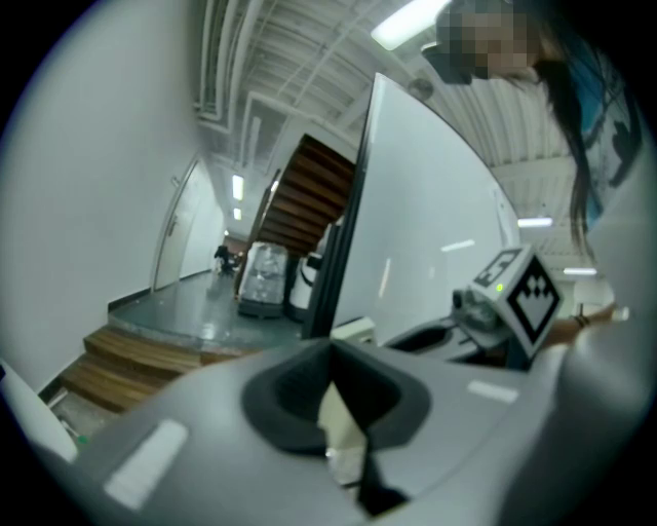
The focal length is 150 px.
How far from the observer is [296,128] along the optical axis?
5.148 feet

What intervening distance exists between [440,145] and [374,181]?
345 mm

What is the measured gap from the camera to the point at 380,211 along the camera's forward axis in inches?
10.11

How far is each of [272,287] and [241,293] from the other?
45.5 centimetres

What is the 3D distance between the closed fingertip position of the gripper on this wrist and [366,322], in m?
0.093

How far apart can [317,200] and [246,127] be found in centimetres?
159.2

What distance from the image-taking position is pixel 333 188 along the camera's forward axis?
2.530m

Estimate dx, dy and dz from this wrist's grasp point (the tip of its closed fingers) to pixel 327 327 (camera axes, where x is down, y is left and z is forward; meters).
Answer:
(0.040, 0.011, 0.101)

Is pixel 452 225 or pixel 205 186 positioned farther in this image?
pixel 205 186

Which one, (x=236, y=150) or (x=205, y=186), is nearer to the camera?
(x=236, y=150)

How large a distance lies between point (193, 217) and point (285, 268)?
6.834 ft

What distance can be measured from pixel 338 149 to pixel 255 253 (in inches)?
73.93

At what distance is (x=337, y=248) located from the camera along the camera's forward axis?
22.1 cm

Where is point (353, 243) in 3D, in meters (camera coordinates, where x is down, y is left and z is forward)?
(-0.028, -0.037, 0.238)

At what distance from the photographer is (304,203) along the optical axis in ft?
8.458

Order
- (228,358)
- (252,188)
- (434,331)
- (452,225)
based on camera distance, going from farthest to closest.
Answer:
(252,188)
(228,358)
(452,225)
(434,331)

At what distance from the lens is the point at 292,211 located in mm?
2649

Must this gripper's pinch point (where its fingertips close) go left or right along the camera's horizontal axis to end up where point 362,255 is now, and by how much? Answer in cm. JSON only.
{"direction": "right", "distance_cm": 4.4}

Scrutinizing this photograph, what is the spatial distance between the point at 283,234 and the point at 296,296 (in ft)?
4.344

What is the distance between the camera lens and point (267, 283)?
7.160 ft

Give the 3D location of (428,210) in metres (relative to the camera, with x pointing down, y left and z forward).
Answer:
(-0.113, -0.216, 0.296)

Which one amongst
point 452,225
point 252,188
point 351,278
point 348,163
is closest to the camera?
point 351,278

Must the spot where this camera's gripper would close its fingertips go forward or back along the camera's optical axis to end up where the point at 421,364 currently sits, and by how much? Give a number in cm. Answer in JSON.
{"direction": "back", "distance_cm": 5.3}

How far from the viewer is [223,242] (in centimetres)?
405.9

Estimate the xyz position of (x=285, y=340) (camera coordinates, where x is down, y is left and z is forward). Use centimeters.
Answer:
(92.9, 51.9, 167.2)

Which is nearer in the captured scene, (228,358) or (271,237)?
(228,358)

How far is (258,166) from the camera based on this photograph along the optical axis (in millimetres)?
2407
